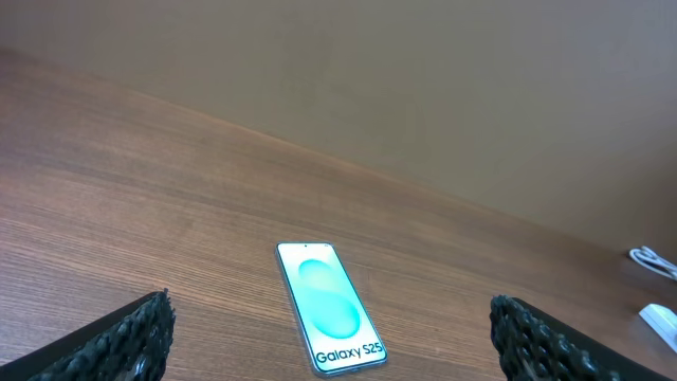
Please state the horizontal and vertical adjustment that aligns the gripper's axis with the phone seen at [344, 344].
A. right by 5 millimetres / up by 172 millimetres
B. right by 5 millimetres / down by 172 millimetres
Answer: B. right by 5 millimetres / down by 172 millimetres
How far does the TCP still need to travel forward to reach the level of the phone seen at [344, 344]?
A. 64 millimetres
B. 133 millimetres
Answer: B. 133 millimetres
